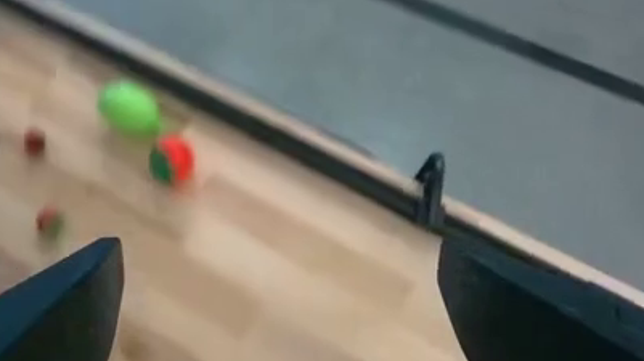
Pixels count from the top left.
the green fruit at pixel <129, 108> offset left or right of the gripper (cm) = 13.0 to the left
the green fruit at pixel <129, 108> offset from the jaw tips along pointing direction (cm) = 42.4
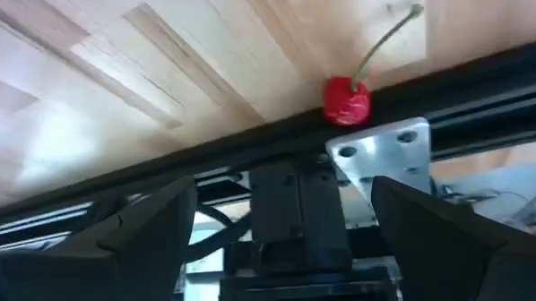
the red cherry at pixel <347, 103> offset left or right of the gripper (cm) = 2.8 to the right
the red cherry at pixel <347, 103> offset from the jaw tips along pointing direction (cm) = 3.7
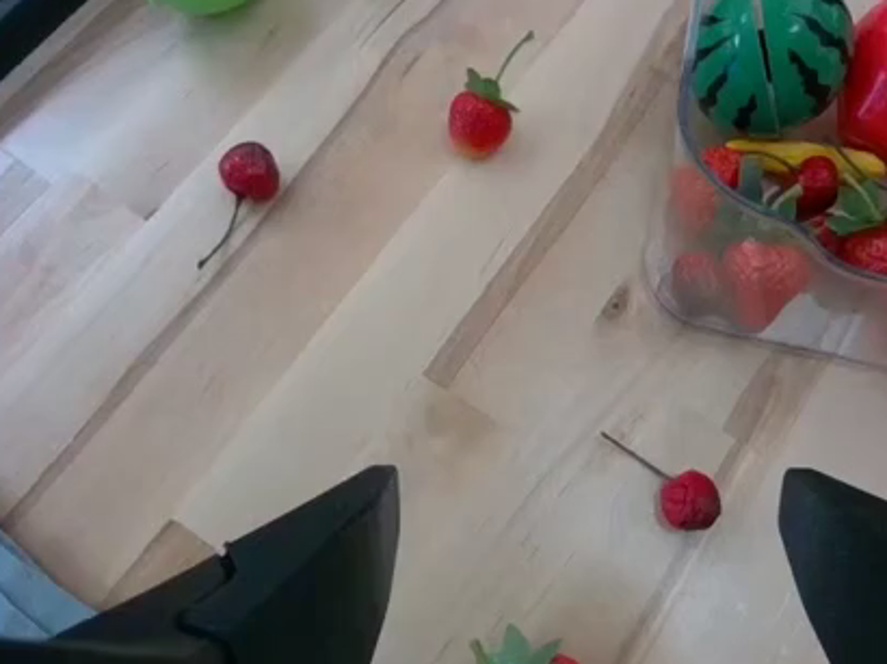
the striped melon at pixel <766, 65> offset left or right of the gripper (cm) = 7.6 to the right
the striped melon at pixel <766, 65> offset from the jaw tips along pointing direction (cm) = 18.2
